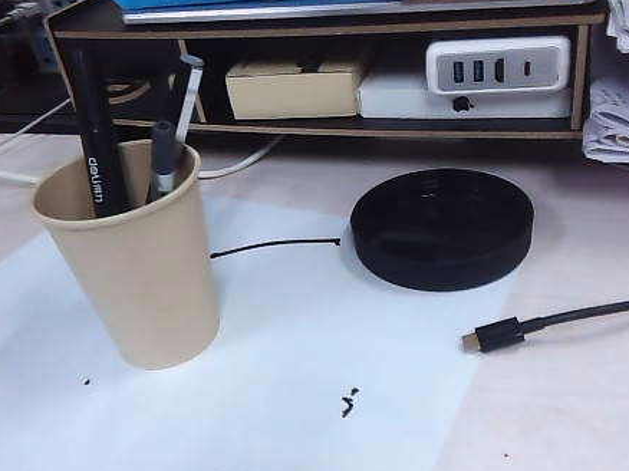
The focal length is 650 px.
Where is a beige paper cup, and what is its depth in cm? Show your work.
Position in the image: (140, 263)
Opposite edges: (83, 288), (203, 214)
Span in the image = √((203 − 83)² + (288 − 214)²) = 141 px
Real span ≈ 6.3 cm
Depth = focal length × real span / span in the image = 650 × 6.3 / 141 = 29.0 cm
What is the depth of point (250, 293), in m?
0.359
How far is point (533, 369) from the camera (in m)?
0.285
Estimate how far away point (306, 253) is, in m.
0.383
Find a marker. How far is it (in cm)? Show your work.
Position in the image: (91, 105)
Opposite edges: (80, 134), (114, 128)
Span in the image = √((114 − 80)² + (134 − 128)²) = 35 px
Real span ≈ 1.5 cm
Depth = focal length × real span / span in the image = 650 × 1.5 / 35 = 27.9 cm
